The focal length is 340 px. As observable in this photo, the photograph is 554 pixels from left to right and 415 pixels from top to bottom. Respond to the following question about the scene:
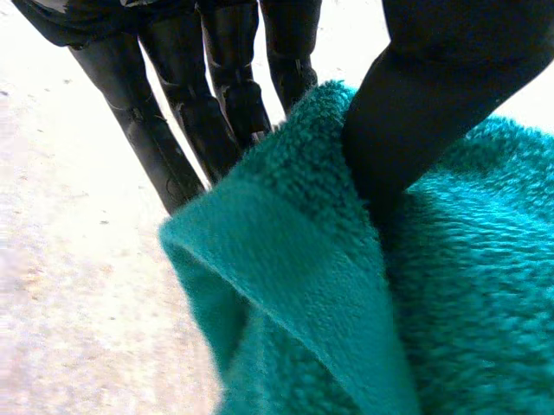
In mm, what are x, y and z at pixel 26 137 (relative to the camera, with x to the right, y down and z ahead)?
(-448, -129, 600)

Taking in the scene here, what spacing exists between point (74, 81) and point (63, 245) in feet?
1.05

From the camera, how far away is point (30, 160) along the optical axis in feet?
1.95

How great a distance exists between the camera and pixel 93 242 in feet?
1.97

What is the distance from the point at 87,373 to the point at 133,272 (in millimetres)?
174

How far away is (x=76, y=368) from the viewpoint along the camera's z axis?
548 mm

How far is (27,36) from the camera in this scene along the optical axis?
63.9cm

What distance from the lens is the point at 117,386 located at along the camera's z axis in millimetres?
563

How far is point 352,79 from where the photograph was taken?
931 mm

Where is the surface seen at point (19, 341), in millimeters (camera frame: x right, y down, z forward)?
(-406, 207, 530)

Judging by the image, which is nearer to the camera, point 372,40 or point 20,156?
point 20,156

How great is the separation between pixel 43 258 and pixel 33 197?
0.11 meters

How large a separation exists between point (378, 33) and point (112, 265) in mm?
963

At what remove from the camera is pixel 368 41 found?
0.99m

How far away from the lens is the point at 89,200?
0.61 m

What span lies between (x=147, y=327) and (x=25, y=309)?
190mm

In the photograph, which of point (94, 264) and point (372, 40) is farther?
point (372, 40)

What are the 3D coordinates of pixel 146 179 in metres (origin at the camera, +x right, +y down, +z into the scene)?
(-0.256, -0.061, 0.662)

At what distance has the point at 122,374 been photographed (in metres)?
0.57

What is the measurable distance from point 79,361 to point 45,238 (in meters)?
0.21

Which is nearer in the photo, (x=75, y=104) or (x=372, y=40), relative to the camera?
(x=75, y=104)
